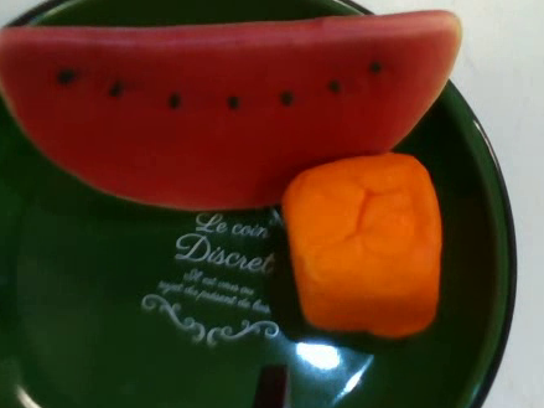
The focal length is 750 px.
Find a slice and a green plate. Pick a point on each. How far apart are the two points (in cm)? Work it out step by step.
Slice: at (188, 118), depth ≈ 25.1 cm
Green plate: at (79, 342), depth ≈ 28.2 cm
Gap in the image plane ≈ 9.1 cm
Depth gap = 28.2 - 25.1 = 3.1 cm
Total distance = √(gap in the image plane² + depth gap²) = √(9.1² + 3.1²) = 9.6 cm
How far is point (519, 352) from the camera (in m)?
0.30
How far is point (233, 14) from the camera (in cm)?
30.7
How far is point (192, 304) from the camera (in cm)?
29.0
